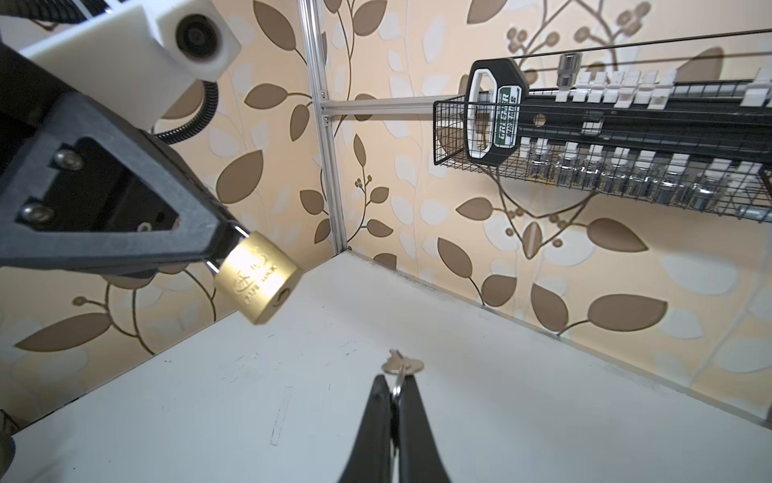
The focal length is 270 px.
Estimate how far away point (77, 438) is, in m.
0.42
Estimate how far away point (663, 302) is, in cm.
44.2
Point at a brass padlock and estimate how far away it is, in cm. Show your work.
Pixel: (258, 275)
Edge pixels: (230, 253), (284, 301)
Size in the image = sqrt((284 - 230)^2 + (301 - 253)^2) = 72 px
Actual size ≈ 2.6 cm
Distance from the camera = focal length * actual size / size in the image = 270 * 2.6 / 72 = 9.8 cm
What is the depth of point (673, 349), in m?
0.45
